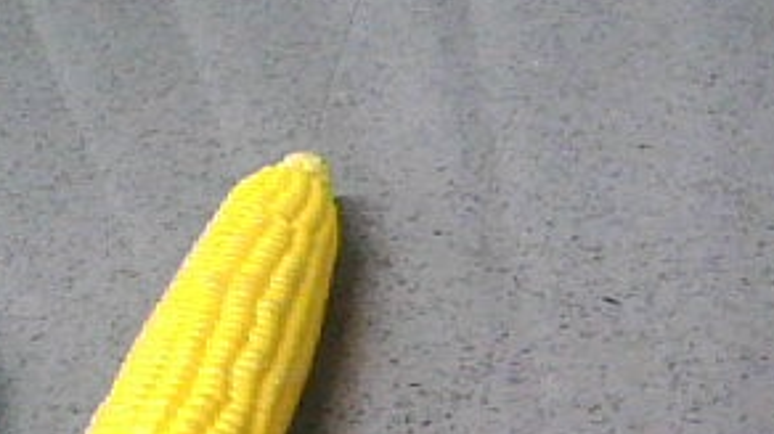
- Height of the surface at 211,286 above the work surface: 46 millimeters
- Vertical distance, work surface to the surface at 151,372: 45 millimeters
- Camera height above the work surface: 267 millimeters
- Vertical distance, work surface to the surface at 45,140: 0 millimeters
